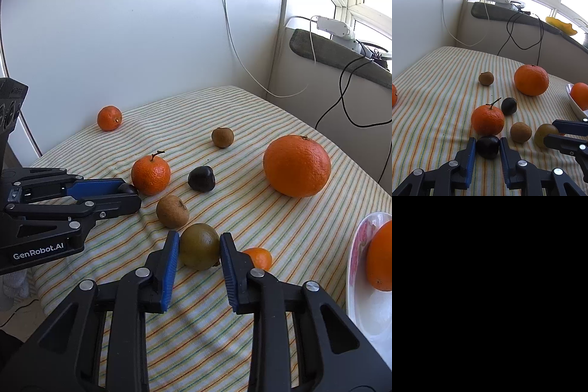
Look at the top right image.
Question: How wide is the small kiwi at (486,78), so I know how far to open the claw, in millimeters?
Answer: It's about 28mm across.

Question: How far apart, point to point, are the small kiwi at (486,78) and the brown kiwi at (521,132), in millimeters?
Answer: Straight line: 116mm.

